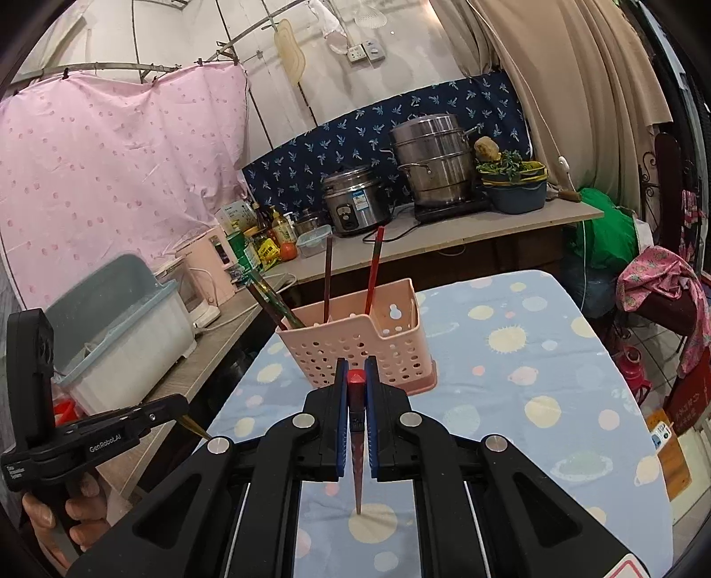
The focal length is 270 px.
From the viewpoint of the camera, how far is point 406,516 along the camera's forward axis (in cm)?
21.2

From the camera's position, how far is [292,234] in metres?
1.265

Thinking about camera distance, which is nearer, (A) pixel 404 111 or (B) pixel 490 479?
(B) pixel 490 479

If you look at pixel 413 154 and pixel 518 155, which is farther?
pixel 413 154

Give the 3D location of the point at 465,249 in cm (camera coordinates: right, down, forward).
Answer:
(34.7, -15.7, 82.5)

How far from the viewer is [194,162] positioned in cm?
98.2

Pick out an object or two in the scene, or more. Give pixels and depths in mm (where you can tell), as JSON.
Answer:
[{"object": "red chopstick", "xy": [357, 440]}, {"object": "thin gold spoon handle", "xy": [196, 428], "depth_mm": 190}]

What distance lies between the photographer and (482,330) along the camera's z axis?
41.4cm

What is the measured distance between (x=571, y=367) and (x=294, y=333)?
0.372 metres

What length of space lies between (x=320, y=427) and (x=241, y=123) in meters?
1.587

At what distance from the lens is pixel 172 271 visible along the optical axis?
0.675 meters

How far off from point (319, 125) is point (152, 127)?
2.724ft

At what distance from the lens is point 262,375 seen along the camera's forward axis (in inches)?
21.14

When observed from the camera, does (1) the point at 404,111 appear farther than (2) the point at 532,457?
Yes

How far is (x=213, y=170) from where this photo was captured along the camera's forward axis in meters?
1.078

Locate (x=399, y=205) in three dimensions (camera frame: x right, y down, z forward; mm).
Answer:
(211, -464, 1310)

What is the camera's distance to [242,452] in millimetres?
67

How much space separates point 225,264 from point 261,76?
1.119m
